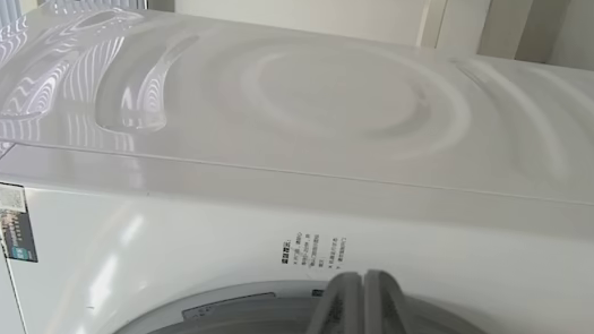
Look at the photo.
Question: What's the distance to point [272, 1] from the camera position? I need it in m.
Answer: Along the camera's viewing axis, point [272, 1] is 1.318 m out.

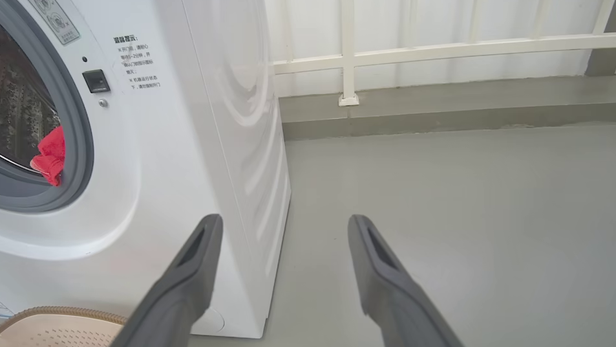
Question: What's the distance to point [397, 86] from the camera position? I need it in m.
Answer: Along the camera's viewing axis, point [397, 86] is 1.332 m out.

